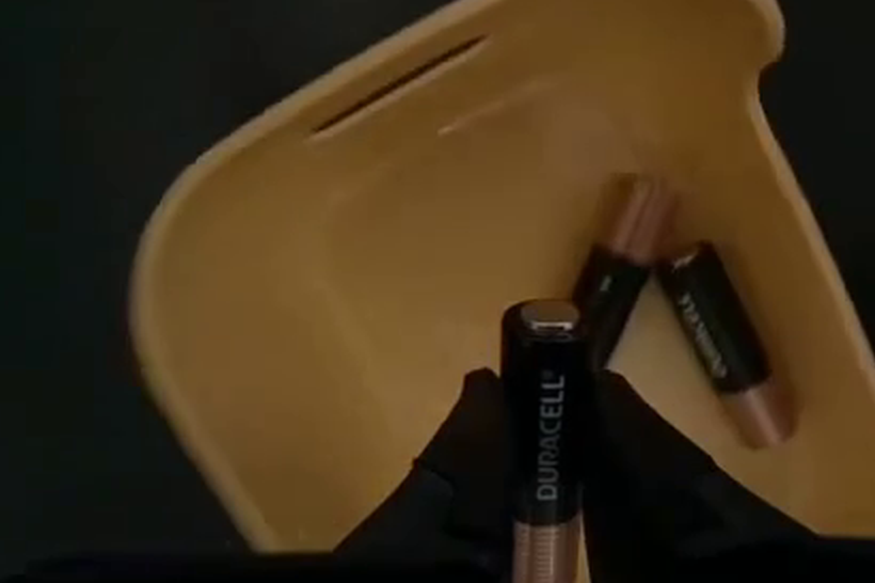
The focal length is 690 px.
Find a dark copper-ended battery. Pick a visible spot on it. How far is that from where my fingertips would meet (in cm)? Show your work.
Where the fingertips would meet: pixel (542, 395), depth ≈ 10.9 cm
Dark copper-ended battery: pixel (698, 289), depth ≈ 15.5 cm
Ahead = object depth − fingertip depth = 15.5 − 10.9 = 4.6 cm
Right of the fingertips ≈ 4.0 cm
Down from the fingertips ≈ -1.6 cm
Total distance = √(ahead² + right² + down²) = √(4.6² + 4.0² + (-1.6)²) = 6.3 cm
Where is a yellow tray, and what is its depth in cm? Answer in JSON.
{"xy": [380, 212], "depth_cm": 16.0}
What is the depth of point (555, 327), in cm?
9.6
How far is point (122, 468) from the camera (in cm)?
18.0
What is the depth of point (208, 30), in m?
0.15
